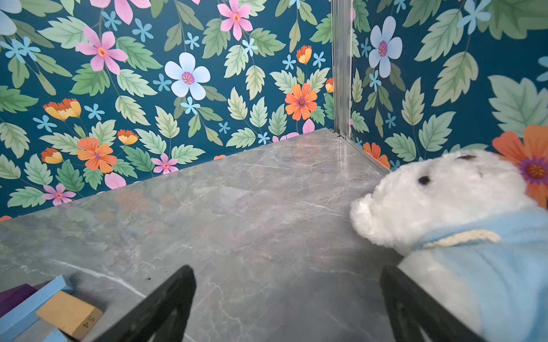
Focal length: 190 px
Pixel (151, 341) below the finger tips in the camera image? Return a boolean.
True.
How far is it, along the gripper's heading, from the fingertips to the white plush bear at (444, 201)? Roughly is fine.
6 centimetres more.
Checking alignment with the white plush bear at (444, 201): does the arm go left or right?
Right, I think.
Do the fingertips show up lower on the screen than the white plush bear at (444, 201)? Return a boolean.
True.
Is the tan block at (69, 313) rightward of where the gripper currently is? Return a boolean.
False
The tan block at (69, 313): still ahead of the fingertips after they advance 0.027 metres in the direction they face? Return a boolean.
True
